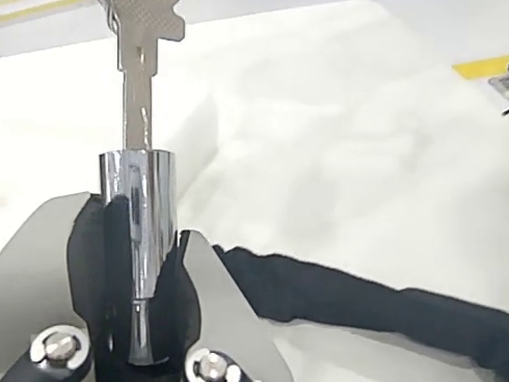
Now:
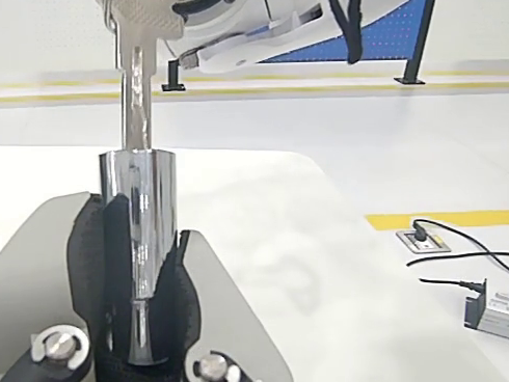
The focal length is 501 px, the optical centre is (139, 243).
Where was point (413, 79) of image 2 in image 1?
out of view
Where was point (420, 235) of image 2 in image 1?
out of view
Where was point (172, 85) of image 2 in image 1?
out of view
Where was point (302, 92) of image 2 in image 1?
out of view
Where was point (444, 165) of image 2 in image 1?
out of view
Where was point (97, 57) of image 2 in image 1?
out of view
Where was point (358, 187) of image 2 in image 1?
[442, 35]
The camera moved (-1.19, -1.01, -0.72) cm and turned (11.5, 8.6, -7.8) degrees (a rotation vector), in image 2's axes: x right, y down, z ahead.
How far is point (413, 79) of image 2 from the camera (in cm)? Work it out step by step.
Same point in image 1: out of view, so can't triangulate
Depth ≈ 288.9 cm
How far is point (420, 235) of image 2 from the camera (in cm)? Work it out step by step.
Same point in image 1: out of view, so can't triangulate
Depth ≈ 152.5 cm
